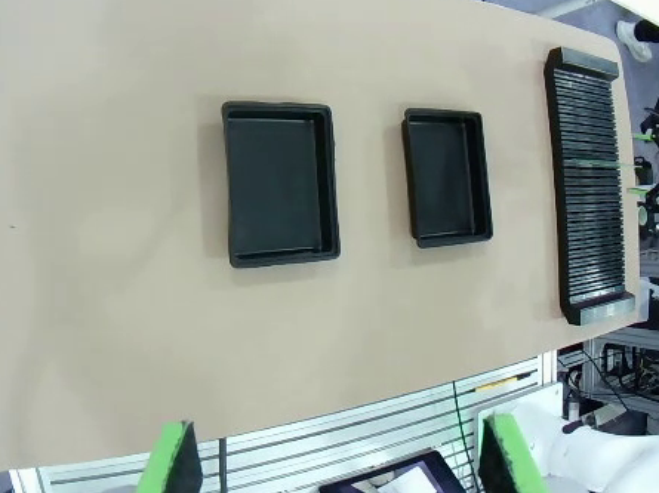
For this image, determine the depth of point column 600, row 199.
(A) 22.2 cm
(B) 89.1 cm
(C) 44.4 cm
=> B
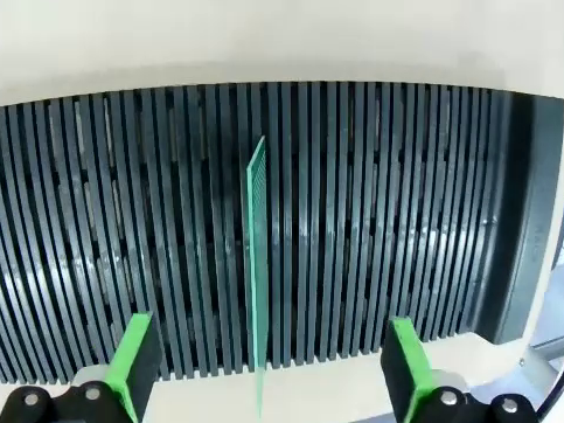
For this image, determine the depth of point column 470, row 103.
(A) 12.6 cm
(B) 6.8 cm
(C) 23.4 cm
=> C
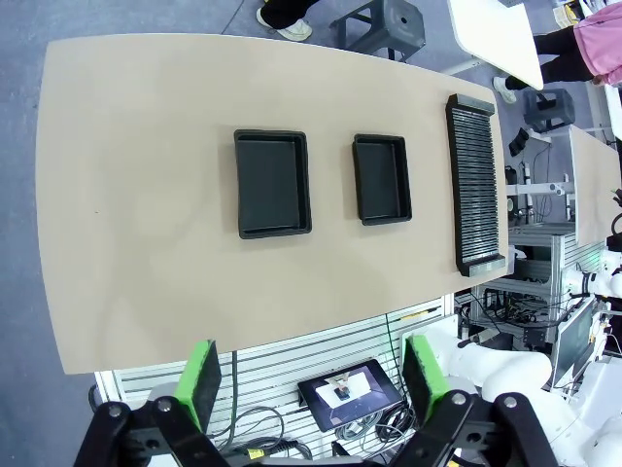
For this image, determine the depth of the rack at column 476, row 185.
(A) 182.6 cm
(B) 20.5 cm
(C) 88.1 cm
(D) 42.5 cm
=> C
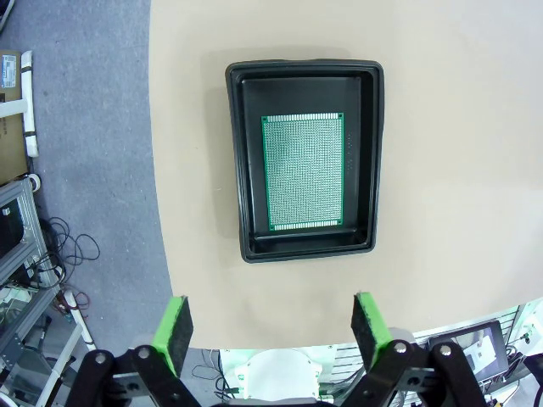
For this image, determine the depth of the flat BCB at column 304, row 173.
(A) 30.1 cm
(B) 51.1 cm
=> A
